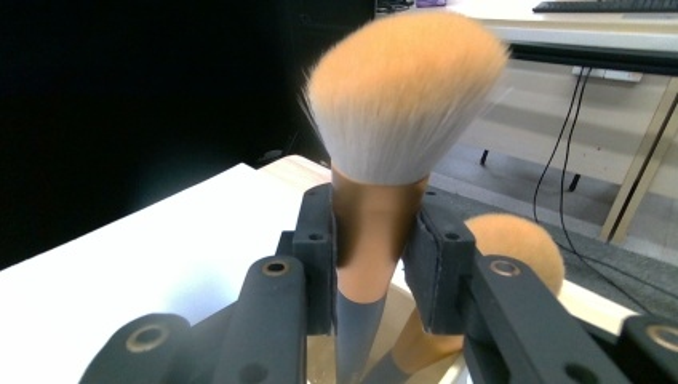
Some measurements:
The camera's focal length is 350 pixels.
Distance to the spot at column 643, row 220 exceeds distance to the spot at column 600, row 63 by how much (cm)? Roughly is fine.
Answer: 61 centimetres
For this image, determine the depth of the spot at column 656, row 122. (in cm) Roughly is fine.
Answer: 101 centimetres
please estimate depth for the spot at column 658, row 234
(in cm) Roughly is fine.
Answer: 127 centimetres
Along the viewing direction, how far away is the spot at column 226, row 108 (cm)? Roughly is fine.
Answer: 116 centimetres
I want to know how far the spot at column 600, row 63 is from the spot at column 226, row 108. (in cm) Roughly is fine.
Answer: 102 centimetres
